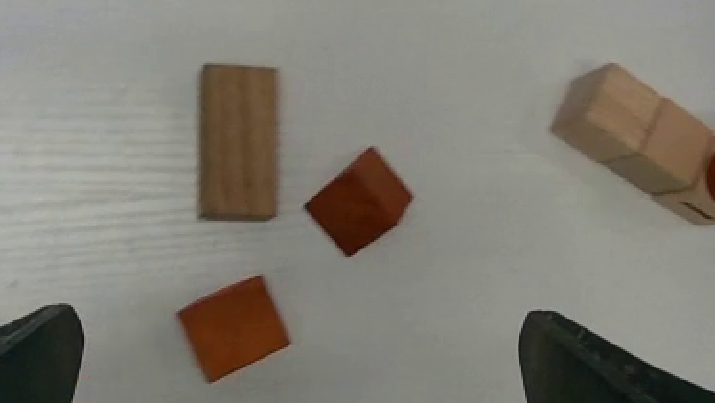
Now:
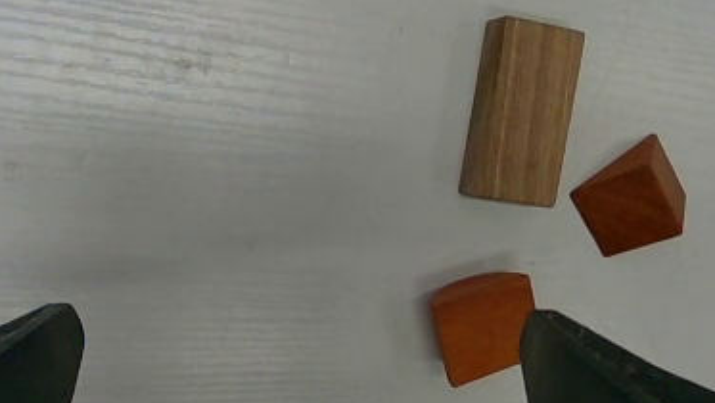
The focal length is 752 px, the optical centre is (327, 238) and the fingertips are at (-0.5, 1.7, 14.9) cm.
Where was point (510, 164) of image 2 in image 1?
[230, 185]
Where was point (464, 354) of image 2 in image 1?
[215, 352]
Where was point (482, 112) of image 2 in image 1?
[203, 146]
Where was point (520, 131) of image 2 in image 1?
[234, 157]
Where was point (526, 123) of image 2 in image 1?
[238, 150]
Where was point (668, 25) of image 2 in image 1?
[366, 56]
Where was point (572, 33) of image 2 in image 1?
[266, 71]
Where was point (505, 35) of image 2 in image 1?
[207, 80]
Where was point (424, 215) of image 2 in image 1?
[168, 240]
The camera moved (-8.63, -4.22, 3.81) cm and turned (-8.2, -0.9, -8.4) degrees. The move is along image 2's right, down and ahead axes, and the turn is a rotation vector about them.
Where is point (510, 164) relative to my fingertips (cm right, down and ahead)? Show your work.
Same point in image 1: (230, 185)
Lens distortion: small
With the camera's turn undone = (230, 185) rotated by (8.2, 0.9, 8.4) degrees = (257, 62)
Shift in x = 257 − 510 = -253 px
Pixels from centre = 257 − 327 = -70 px
Depth = (focal length × move right − pixels from centre × move ahead) ÷ shift = (752 × (-8.63) − (-70) × 3.81) ÷ (-253) = (-6489.76 − (-266.7)) ÷ (-253) = -6223.06 ÷ (-253) = 24.6 cm
Right of the camera = (x − centre x) × depth ÷ focal length = (510 − 327) × 24.6 ÷ 752 = 6.0 cm
Down from the camera = (y − centre y) × depth ÷ focal length = (164 − 238) × 24.6 ÷ 752 = -2.4 cm
Offset = (right, down, depth) − fingertips = (6.0, -2.4, 24.6) − (-0.5, 1.7, 14.9) = (6.5, -4.1, 9.7) cm
Between the fingers? no
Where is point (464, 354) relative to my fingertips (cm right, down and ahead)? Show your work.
Same point in image 1: (215, 352)
Lens distortion: small
With the camera's turn undone = (215, 352) rotated by (8.2, 0.9, 8.4) degrees = (221, 227)
Shift in x = 221 − 464 = -243 px
Pixels from centre = 221 − 327 = -106 px
Depth = (focal length × move right − pixels from centre × move ahead) ÷ shift = (752 × (-8.63) − (-106) × 3.81) ÷ (-243) = (-6489.76 − (-403.86)) ÷ (-243) = -6085.9 ÷ (-243) = 25.0 cm
Right of the camera = (x − centre x) × depth ÷ focal length = (464 − 327) × 25.0 ÷ 752 = 4.6 cm
Down from the camera = (y − centre y) × depth ÷ focal length = (354 − 238) × 25.0 ÷ 752 = 3.9 cm
Offset = (right, down, depth) − fingertips = (4.6, 3.9, 25.0) − (-0.5, 1.7, 14.9) = (5.1, 2.2, 10.1) cm
Between the fingers? no
